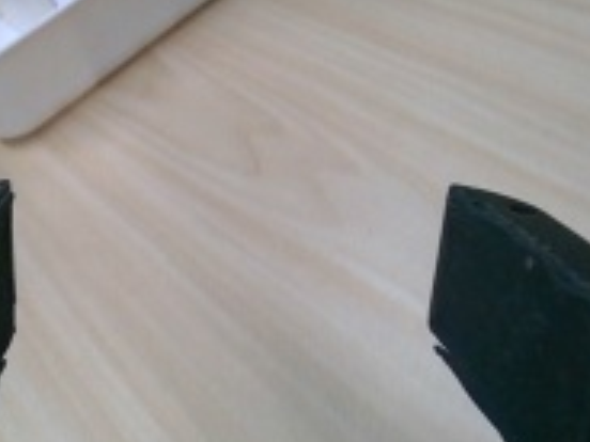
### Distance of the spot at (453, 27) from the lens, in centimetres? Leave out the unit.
29.5

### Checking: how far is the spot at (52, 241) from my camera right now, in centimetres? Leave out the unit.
27.0

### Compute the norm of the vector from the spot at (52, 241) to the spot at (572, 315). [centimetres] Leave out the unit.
22.8

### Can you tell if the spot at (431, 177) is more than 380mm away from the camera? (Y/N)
N.

